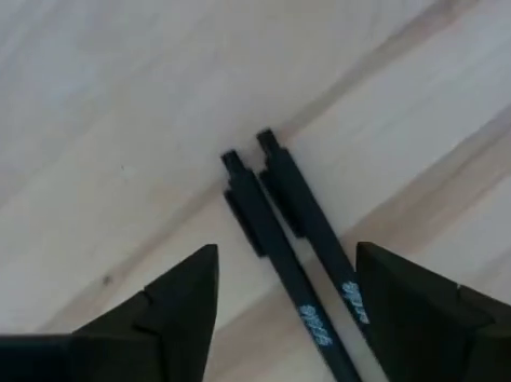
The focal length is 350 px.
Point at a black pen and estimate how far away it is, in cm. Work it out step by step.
Location: (282, 178)
Edge pixels: (257, 135), (367, 326)
Span in pixels = sqrt((367 - 257)**2 + (326 - 135)**2) = 220 px
Real span ~ 8.6 cm
Distance = focal length * real span / span in pixels = 350 * 8.6 / 220 = 13.7 cm
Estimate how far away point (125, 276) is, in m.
0.142
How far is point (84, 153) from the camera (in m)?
0.135
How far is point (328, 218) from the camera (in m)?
0.137
